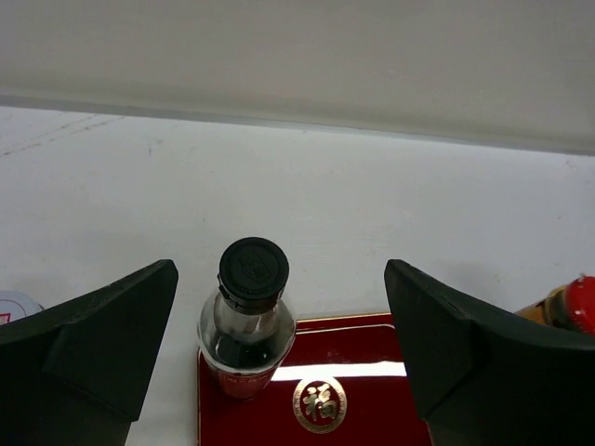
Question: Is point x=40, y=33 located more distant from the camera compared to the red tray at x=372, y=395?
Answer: Yes

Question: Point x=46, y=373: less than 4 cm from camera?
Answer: No

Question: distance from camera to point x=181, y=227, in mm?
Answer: About 446 mm.

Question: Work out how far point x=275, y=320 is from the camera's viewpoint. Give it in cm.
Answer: Close to 22.1 cm.

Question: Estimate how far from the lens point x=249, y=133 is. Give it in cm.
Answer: About 54.2 cm.

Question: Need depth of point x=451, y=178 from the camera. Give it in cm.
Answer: About 55.9 cm.

